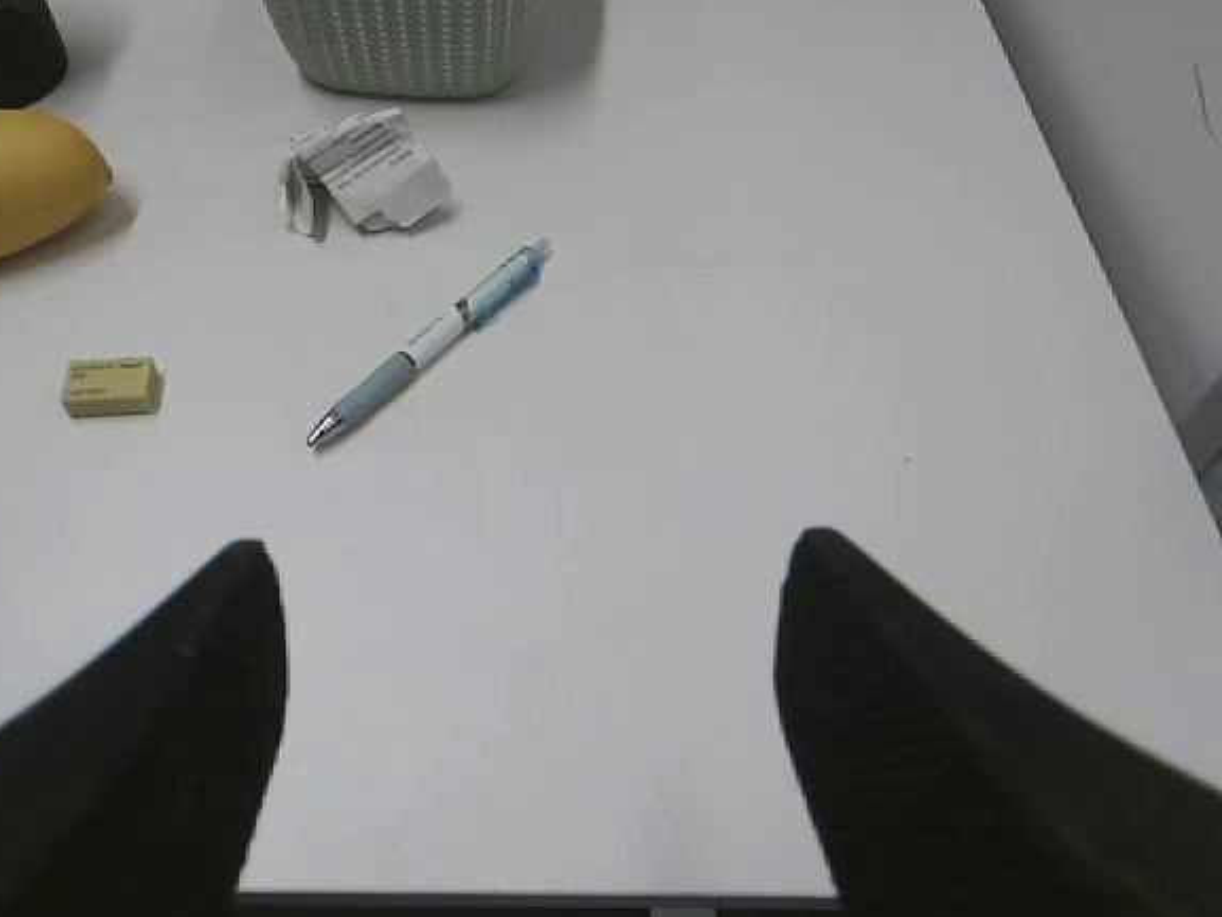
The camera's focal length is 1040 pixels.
<question>Is the strip of image to the left of the basket at (x=382, y=11) narrower than the strip to its right?</question>
<answer>yes</answer>
<question>After spinning the image half a turn, is the eraser on the right-hand side?</question>
<answer>yes</answer>
